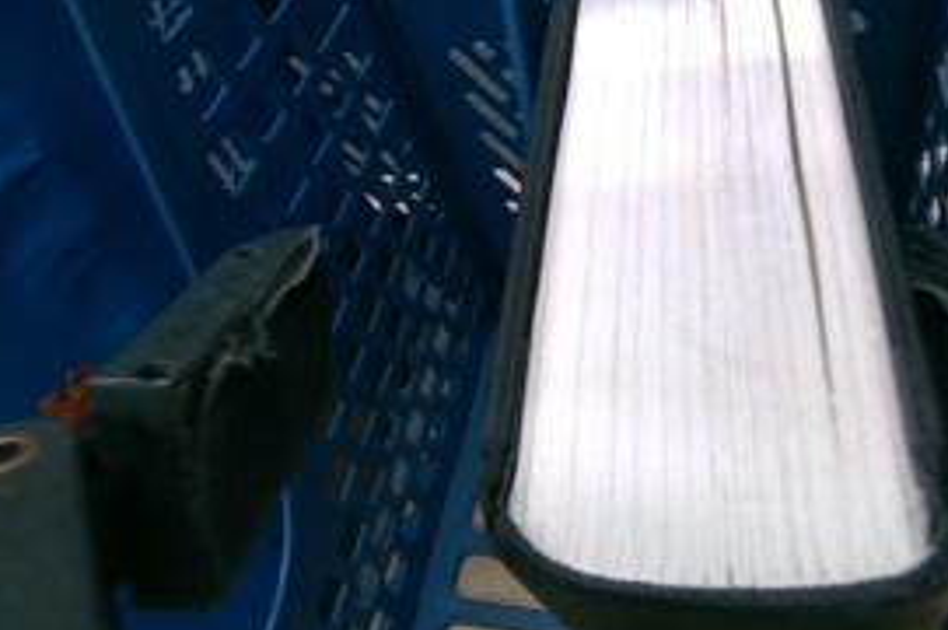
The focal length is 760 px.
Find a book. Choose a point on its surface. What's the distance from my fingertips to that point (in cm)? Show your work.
Where the fingertips would meet: at (599, 264), depth ≈ 11.2 cm
Book: at (715, 509), depth ≈ 5.8 cm
Forward = object depth - fingertip depth = 5.8 - 11.2 = -5.4 cm
Right of the fingertips ≈ 0.5 cm
Down from the fingertips ≈ 1.5 cm
Straight-line distance = sqrt(forward^2 + right^2 + down^2) = sqrt((-5.4)^2 + 0.5^2 + 1.5^2) = 5.6 cm
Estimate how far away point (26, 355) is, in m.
0.166
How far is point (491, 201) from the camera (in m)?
0.304
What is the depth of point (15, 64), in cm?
16.4
